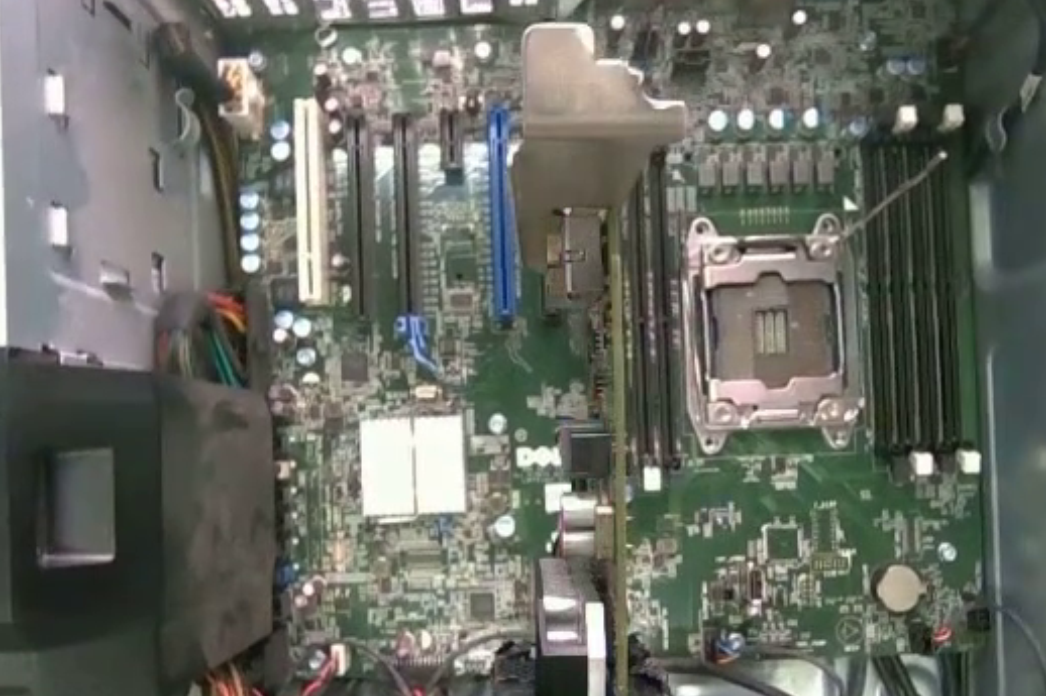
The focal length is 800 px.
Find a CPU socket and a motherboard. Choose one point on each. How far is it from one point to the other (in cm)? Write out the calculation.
CPU socket: at (770, 329), depth ≈ 34.6 cm
Motherboard: at (788, 243), depth ≈ 34.5 cm
Offset across the image ≈ 3.8 cm
Depth offset = 34.6 - 34.5 = 0.1 cm
Straight-line distance = √(offset across the image² + depth offset²) = √(3.8² + 0.1²) = 3.8 cm
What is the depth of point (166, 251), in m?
0.295
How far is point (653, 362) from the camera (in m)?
0.346
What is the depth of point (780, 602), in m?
0.348
